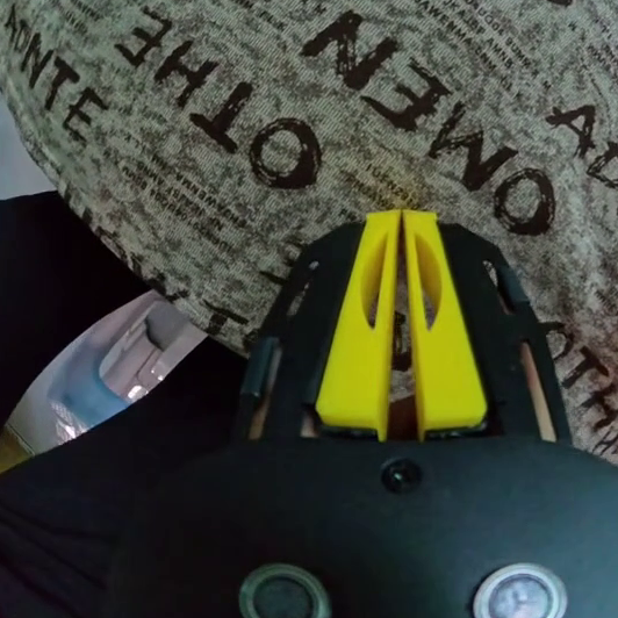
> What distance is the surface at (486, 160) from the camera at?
Estimated at 14.3 cm.
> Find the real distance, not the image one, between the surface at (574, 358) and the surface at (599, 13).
Somewhere around 24.3 cm.
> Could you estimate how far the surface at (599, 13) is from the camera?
About 8.0 cm from the camera.
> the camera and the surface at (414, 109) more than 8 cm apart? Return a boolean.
True
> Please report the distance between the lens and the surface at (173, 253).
It's about 20.2 cm away.
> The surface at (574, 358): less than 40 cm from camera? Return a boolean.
True
